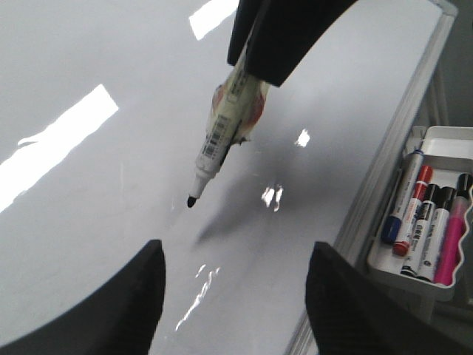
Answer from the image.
(1) Is the taped marker pen at (427,207) inside 30 cm of the manipulator's finger tips? (Y/N)
Solution: N.
